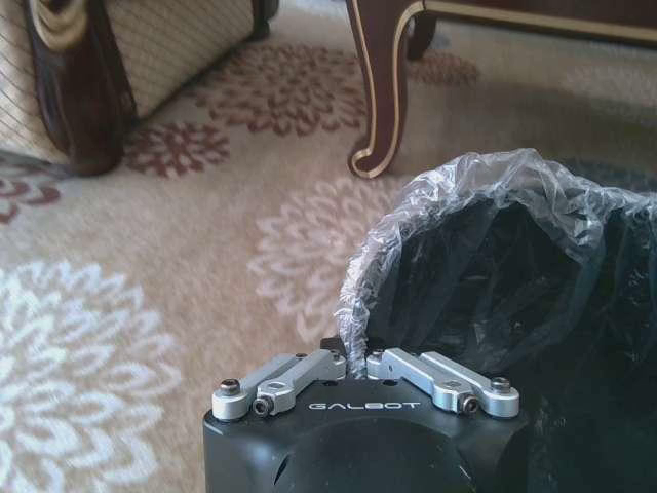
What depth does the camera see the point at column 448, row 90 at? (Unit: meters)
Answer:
Approx. 1.146 meters.
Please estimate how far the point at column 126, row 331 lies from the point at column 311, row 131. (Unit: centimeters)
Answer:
Approx. 60.0 centimeters.
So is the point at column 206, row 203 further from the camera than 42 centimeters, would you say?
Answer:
Yes.
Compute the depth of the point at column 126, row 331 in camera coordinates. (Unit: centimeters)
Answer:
Approx. 53.6 centimeters.
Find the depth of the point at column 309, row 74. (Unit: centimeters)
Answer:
Approx. 116.8 centimeters.
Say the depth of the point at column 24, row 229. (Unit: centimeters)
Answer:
Approx. 65.9 centimeters.
